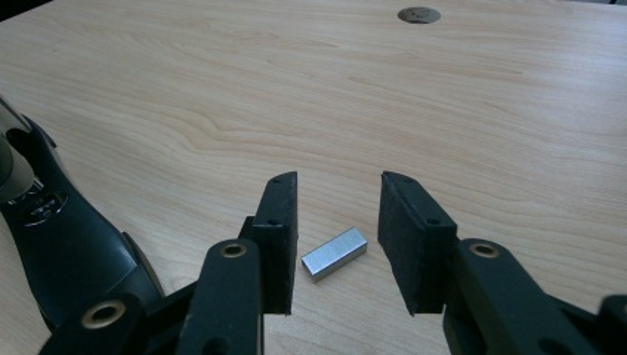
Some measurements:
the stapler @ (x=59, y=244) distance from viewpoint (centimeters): 17.9
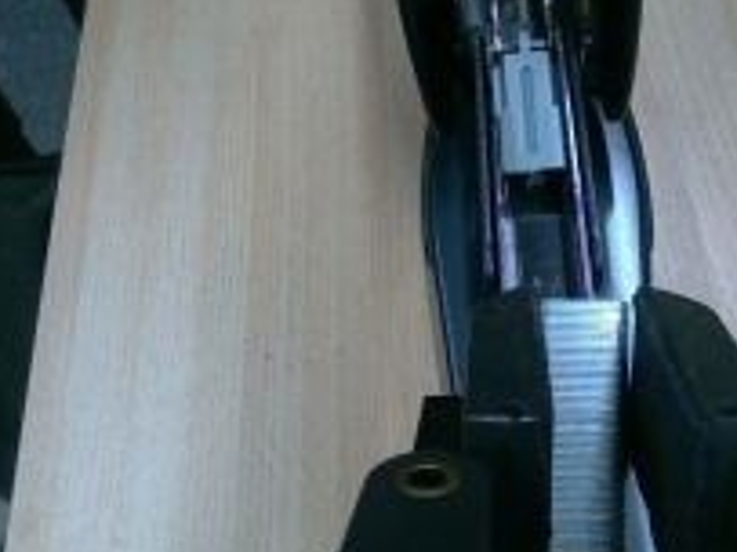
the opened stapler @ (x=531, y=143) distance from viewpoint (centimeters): 15.1
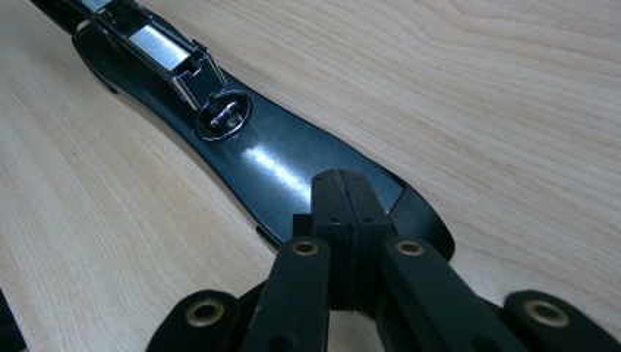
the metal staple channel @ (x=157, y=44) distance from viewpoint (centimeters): 13.5
